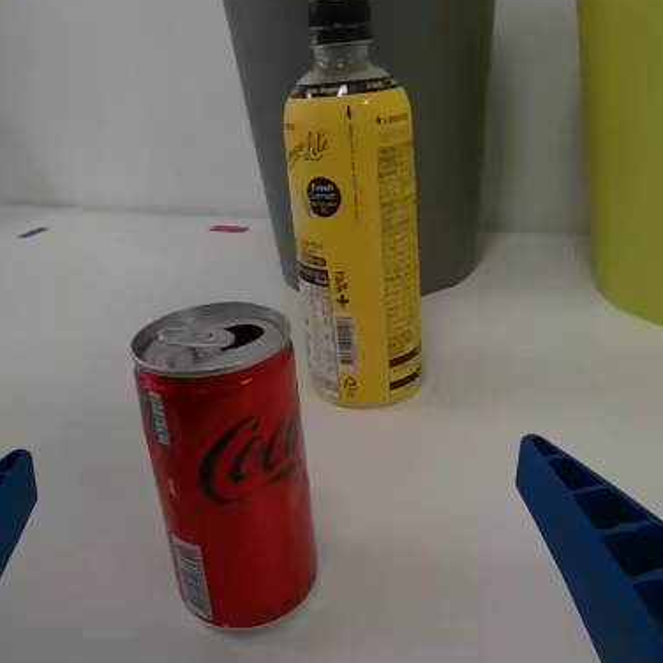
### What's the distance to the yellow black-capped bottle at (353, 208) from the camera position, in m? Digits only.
0.329

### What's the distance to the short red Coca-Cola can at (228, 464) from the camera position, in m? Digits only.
0.214

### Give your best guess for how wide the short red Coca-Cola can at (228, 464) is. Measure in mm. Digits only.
50

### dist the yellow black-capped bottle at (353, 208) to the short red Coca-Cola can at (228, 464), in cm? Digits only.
15.4

